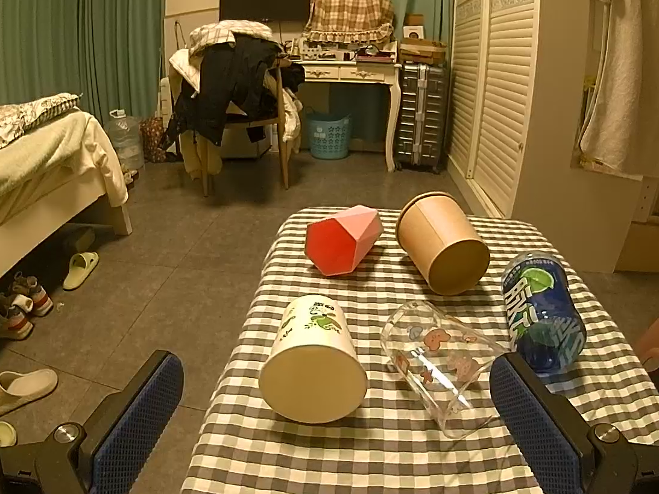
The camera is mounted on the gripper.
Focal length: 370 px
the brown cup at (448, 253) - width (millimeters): 72
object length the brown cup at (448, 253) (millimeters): 117
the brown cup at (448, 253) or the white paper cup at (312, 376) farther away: brown cup
